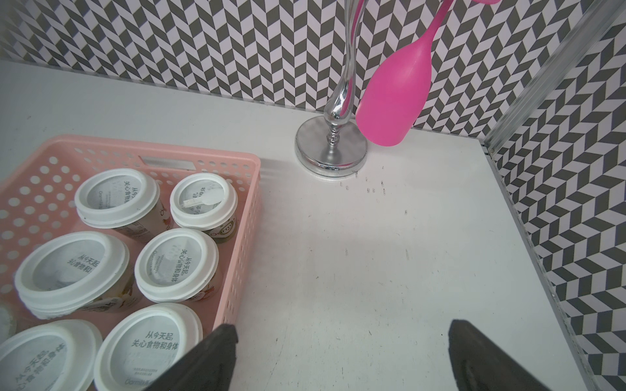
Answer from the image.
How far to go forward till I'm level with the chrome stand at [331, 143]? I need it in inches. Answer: 14.8 in along the approach axis.
